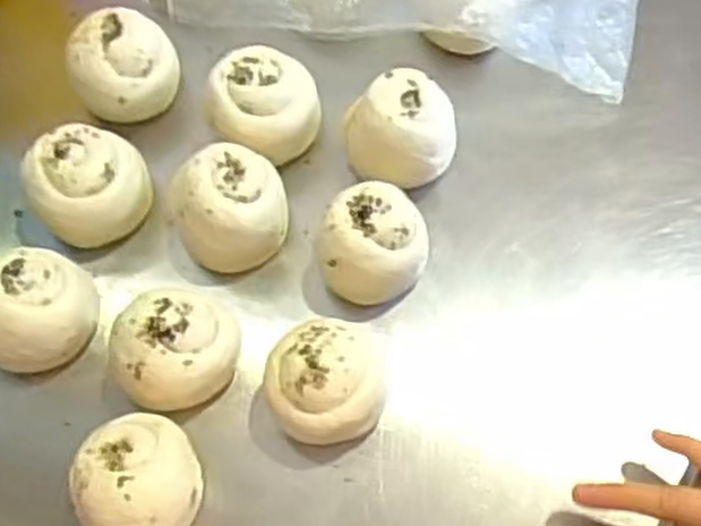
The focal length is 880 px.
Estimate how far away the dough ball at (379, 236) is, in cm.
49.6
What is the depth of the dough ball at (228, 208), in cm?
50.7
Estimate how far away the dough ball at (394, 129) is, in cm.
52.0
